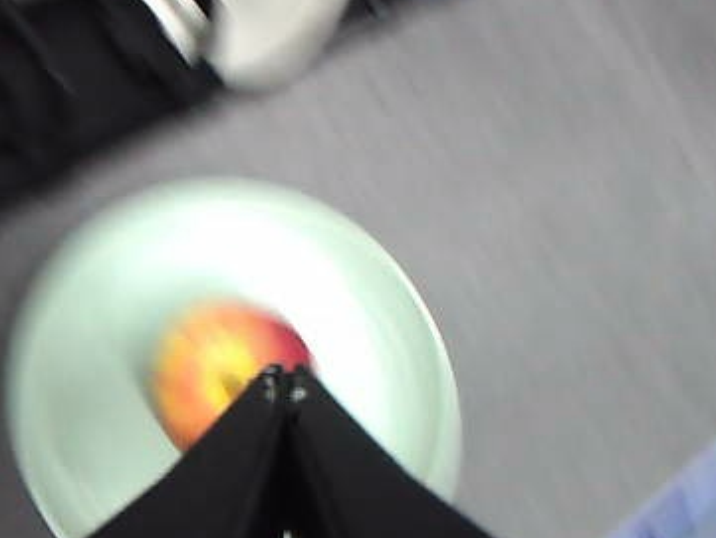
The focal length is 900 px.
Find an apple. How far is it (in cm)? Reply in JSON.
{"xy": [217, 356], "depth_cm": 38.6}
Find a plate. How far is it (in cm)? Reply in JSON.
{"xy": [371, 314], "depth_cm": 45.0}
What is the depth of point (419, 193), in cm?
50.7
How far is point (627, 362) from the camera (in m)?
0.47
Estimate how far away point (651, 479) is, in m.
0.44
